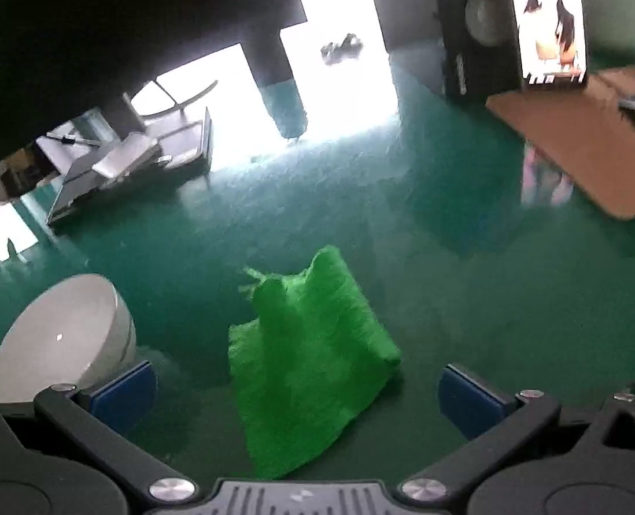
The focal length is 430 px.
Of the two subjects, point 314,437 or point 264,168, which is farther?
point 264,168

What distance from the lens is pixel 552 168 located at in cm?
29.0

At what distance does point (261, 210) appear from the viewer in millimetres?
349

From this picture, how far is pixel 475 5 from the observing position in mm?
332

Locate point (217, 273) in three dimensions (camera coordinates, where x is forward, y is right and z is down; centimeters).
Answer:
(30.8, -7.3, 1.1)

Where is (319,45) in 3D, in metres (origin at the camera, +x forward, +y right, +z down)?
(0.730, 0.007, -0.392)

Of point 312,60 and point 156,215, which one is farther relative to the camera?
point 312,60

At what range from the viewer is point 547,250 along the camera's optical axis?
241 mm

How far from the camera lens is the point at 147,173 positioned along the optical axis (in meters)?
0.44

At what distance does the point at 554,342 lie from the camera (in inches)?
7.84

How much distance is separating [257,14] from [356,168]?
18.8 centimetres

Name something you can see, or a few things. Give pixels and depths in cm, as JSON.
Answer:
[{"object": "tabletop", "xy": [534, 311], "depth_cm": 21.6}, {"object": "bowl", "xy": [63, 340], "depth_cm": 23.8}, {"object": "green cloth", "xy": [309, 363], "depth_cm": 22.6}, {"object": "phone", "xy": [546, 14], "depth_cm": 31.2}]

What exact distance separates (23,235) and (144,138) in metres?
0.21

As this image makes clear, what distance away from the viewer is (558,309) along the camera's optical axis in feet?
0.69

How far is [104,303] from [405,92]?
14.37 inches

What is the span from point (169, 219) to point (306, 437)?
255mm

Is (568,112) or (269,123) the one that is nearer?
(568,112)

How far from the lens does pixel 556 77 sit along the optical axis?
346mm
